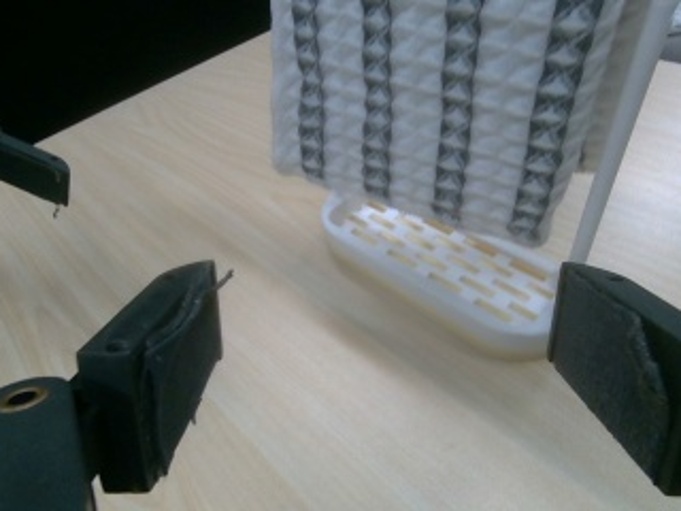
At what distance from the camera does the surface at [311, 482] appear, in centimetres?
=> 21.1
The surface at [518, 371] is it farther from camera than the surface at [171, 365]?
=> yes
I want to know how far the surface at [333, 480] is from the camera. Give it in centimetres.
=> 21.0
distance from camera to the surface at [490, 220], in centimetres?
=> 20.7
Along the viewing direction, how far away is the surface at [388, 167], in centimetres?
=> 21.7
